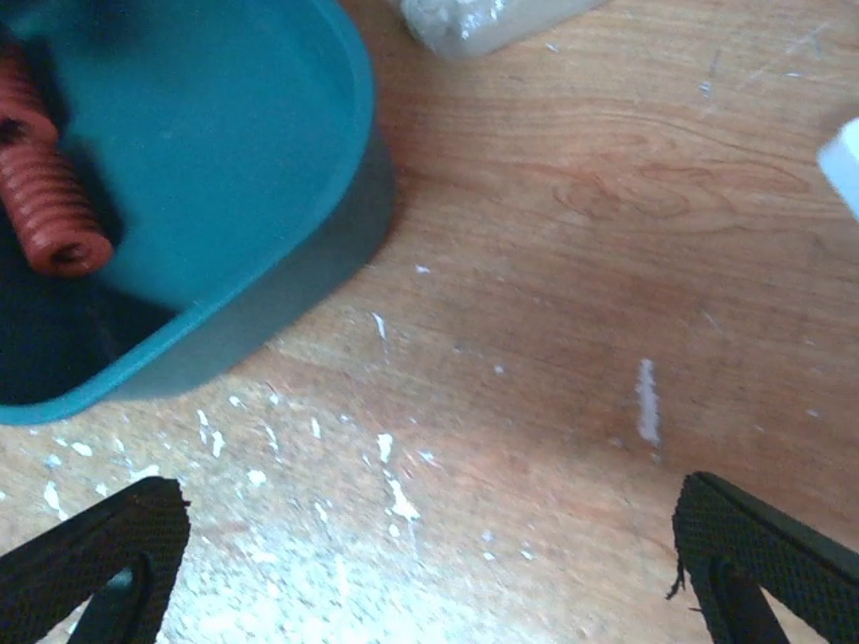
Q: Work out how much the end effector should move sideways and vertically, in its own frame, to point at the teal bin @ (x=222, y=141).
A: It's 9.2 centimeters left and 4.0 centimeters up in the gripper's frame.
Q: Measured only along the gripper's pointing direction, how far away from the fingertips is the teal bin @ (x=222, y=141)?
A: Around 16.2 centimeters forward.
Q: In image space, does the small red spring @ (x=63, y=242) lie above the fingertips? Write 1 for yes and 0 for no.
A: 1.
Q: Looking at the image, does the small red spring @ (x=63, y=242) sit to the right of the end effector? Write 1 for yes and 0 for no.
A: 0
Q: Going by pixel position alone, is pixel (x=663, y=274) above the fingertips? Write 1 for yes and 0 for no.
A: 1.
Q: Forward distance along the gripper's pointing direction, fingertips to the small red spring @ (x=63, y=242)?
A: The small red spring @ (x=63, y=242): 12.3 centimeters.
